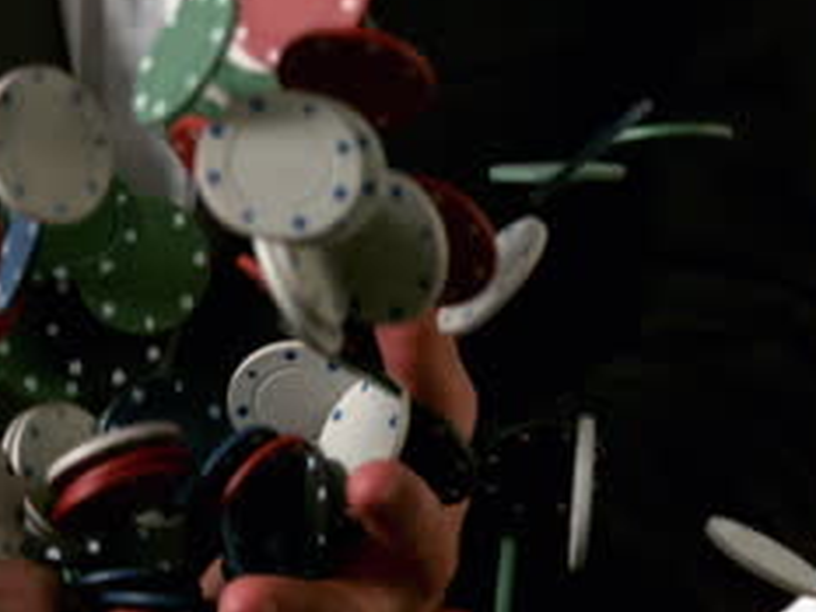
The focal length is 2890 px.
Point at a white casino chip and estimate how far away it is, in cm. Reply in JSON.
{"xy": [47, 145], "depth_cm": 67.7}
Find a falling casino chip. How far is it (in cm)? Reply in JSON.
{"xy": [285, 166], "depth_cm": 65.5}
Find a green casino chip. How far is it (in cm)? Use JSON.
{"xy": [183, 57], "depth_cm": 65.7}
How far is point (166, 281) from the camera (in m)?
0.723
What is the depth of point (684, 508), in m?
0.976
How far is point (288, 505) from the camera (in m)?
0.720
